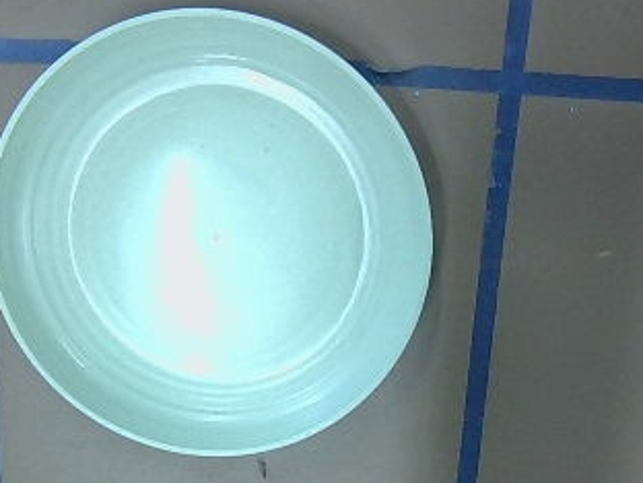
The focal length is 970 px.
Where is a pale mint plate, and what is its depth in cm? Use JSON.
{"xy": [209, 217], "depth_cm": 44.0}
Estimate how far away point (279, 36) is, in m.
0.399
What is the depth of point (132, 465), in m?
0.485
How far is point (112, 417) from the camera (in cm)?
45.1
